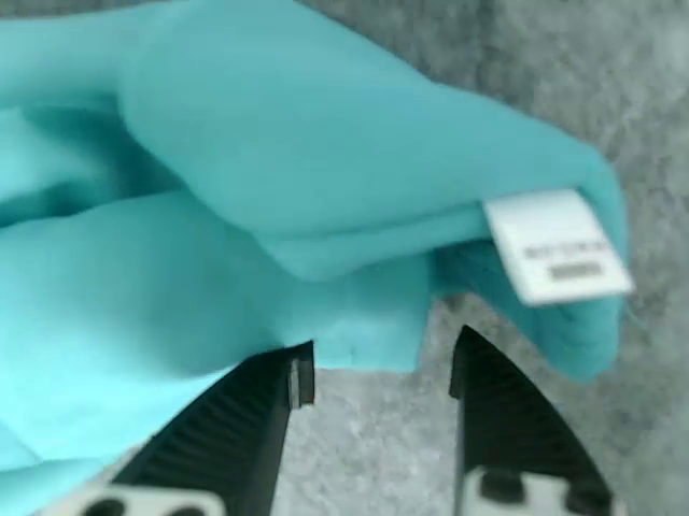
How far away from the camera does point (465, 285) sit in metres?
0.123

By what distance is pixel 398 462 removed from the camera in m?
0.156

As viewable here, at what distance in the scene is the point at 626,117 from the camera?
0.112m

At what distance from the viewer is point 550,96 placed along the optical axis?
10.9cm

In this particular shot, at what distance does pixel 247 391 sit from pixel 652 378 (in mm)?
122

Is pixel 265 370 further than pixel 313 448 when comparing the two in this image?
No

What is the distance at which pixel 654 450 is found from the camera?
0.160 meters

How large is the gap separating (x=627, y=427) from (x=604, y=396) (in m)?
0.017

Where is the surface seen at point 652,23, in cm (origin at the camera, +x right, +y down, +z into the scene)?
(6.6, -5.1, 10.3)

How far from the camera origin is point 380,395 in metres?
0.144

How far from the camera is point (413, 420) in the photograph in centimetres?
14.9

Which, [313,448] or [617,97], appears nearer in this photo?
[617,97]

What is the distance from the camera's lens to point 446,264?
0.120m

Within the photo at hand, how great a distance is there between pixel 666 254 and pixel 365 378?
88 mm

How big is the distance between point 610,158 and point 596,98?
1.5cm

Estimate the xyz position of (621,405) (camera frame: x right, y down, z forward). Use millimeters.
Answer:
(86, 45, 151)

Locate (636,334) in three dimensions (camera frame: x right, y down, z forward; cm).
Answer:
(8.4, 2.2, 13.9)

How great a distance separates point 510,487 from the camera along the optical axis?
0.241 ft

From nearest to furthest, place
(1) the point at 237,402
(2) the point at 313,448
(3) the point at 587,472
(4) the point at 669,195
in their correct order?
1. (3) the point at 587,472
2. (1) the point at 237,402
3. (4) the point at 669,195
4. (2) the point at 313,448

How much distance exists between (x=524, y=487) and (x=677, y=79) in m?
0.096

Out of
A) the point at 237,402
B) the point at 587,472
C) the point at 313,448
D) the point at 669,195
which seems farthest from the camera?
the point at 313,448

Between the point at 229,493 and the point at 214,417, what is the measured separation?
19 millimetres
